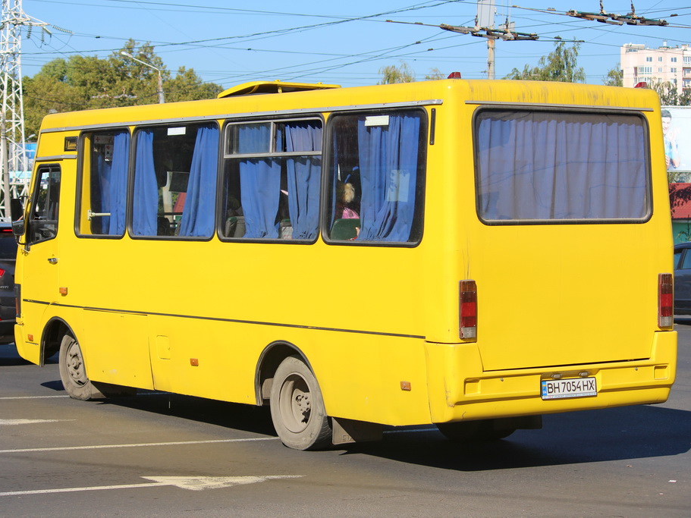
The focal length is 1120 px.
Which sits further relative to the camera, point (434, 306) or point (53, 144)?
point (53, 144)

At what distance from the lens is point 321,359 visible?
28.5 feet

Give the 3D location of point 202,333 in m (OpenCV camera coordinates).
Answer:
(-1.26, 0.66, 9.91)

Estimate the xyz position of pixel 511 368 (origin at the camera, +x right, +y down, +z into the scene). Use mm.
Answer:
(1170, 769, 7929)

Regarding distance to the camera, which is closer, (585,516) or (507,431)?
(585,516)

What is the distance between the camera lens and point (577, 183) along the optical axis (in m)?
8.38

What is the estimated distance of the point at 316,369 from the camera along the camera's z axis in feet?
28.7

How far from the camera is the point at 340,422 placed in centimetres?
888

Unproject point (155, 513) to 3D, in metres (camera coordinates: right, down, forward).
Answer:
(-1.15, 1.55, 6.82)

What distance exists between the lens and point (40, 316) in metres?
12.1

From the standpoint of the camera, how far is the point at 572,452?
925cm

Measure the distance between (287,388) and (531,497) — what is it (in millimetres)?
2550

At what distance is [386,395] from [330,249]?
1.23 metres

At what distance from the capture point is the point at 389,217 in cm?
816

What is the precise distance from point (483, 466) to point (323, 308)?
1.72 metres

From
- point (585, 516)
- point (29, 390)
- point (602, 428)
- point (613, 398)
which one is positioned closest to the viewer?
point (585, 516)

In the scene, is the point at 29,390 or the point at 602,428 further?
the point at 29,390

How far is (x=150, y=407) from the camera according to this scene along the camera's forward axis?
1181 centimetres

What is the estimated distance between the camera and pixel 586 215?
8.37m

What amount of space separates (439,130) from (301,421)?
280 centimetres

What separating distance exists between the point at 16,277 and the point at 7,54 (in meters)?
43.4

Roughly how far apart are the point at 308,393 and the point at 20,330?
4.81 meters

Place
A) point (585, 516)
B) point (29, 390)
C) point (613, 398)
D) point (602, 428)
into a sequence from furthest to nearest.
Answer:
1. point (29, 390)
2. point (602, 428)
3. point (613, 398)
4. point (585, 516)
